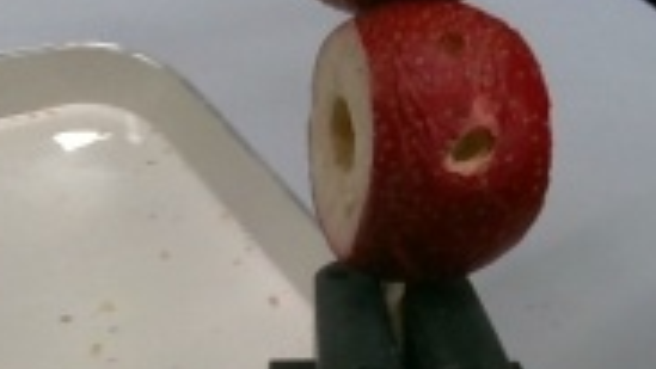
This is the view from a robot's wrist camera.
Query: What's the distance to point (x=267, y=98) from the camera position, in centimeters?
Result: 28.2
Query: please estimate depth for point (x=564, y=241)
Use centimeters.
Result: 27.3
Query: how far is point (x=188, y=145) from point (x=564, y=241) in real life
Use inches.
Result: 5.2
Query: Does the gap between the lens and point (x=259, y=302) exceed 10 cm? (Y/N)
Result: Y
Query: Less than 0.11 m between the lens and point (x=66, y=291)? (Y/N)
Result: N
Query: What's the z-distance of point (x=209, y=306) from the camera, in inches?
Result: 7.9
